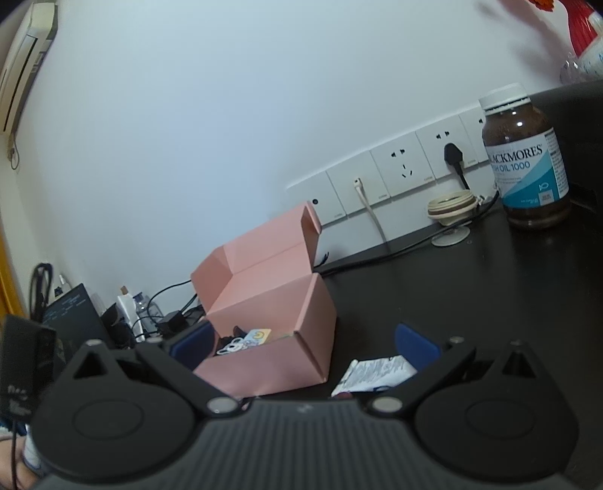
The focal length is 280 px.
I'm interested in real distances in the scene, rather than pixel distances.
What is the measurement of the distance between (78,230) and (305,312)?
1.05 m

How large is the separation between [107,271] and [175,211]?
0.46 m

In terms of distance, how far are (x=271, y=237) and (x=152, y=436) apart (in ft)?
1.31

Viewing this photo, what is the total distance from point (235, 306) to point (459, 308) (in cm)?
25.7

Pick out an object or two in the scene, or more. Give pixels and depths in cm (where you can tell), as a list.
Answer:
- coiled cable reel [452,207]
- box [271,324]: 33.4 cm
- brown supplement bottle [528,162]: 21.0 cm
- wall sockets [396,170]: 43.6 cm

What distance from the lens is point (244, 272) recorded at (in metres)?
0.44

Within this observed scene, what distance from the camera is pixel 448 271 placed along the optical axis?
28.2 cm

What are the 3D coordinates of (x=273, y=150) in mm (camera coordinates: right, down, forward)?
(-56, -198, 497)

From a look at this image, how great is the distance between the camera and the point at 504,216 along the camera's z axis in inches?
12.44

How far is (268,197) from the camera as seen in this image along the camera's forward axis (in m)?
0.53

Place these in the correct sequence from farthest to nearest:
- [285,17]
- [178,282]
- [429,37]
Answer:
[178,282] → [285,17] → [429,37]

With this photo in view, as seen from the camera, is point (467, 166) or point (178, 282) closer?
point (467, 166)

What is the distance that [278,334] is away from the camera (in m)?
0.33

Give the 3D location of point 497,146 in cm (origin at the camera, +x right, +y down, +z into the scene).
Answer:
(21.6, -12.1, 23.7)

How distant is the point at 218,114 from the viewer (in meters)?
0.50

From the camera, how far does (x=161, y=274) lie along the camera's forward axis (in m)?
0.71

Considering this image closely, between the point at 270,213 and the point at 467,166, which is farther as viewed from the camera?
the point at 270,213

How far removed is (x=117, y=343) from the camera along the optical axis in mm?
682
